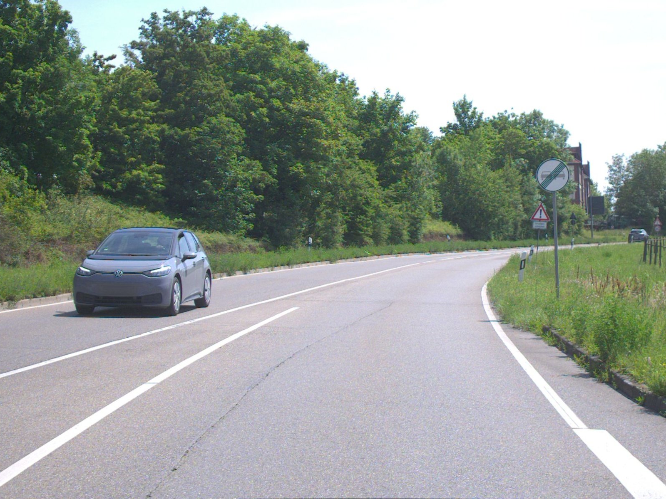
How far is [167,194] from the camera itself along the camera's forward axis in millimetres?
64360

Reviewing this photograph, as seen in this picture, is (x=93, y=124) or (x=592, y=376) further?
(x=93, y=124)

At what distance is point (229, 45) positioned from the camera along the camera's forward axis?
248 ft

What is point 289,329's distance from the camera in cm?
2219

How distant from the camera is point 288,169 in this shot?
2853 inches

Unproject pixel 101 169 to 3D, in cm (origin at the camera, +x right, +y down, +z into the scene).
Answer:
(-935, -319, 5774)

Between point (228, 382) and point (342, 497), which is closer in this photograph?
point (342, 497)

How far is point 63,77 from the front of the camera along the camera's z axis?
5626 centimetres

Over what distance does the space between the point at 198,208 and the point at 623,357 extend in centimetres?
5698

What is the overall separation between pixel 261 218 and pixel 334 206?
5093 mm

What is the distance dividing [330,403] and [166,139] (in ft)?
176

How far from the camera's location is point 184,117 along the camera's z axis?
67419mm

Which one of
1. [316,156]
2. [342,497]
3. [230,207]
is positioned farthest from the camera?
[316,156]

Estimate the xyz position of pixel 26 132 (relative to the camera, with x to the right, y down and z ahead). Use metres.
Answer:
(-11.74, -4.47, 54.72)

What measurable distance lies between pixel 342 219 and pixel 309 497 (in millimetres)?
70497

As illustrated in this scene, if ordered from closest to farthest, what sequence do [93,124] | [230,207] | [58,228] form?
[58,228] < [93,124] < [230,207]

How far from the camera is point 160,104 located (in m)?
65.8

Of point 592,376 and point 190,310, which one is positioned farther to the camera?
point 190,310

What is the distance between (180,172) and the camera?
70.3m

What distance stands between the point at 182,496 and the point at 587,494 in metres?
2.36

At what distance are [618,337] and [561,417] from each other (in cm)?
347

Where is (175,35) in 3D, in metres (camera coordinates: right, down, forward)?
(-7.72, -10.47, 70.14)

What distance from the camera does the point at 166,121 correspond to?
71.4 meters
